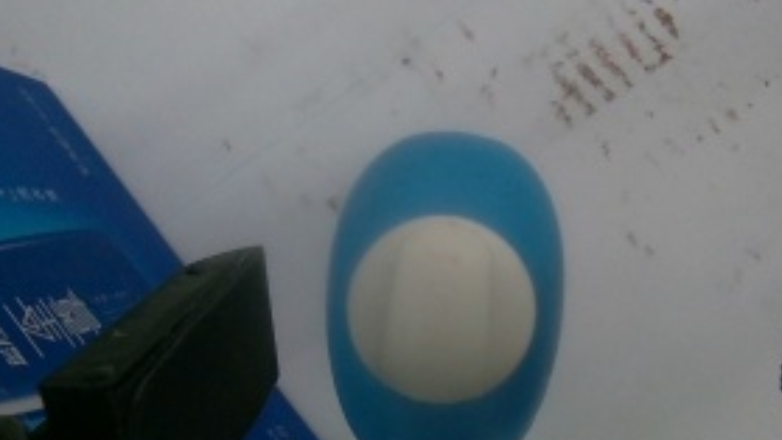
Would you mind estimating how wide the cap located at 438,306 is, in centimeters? 3.2 cm
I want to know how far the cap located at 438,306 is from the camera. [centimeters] 9.9 cm
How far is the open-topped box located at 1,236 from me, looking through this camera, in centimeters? 19.0 cm
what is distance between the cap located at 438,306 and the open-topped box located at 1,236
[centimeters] 16.9 cm
